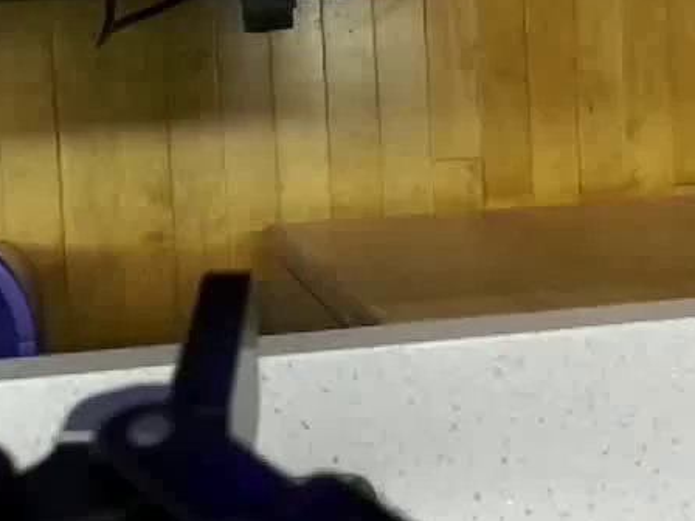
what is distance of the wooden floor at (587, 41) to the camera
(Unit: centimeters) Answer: about 131.7 centimeters
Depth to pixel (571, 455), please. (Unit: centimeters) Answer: about 42.2 centimeters
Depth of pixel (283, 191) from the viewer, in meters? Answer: about 1.268 meters
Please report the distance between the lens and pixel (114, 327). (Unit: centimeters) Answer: about 124.7 centimeters
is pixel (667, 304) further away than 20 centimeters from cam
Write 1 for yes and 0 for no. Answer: 1
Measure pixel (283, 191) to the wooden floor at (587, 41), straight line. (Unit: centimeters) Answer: about 39.8 centimeters
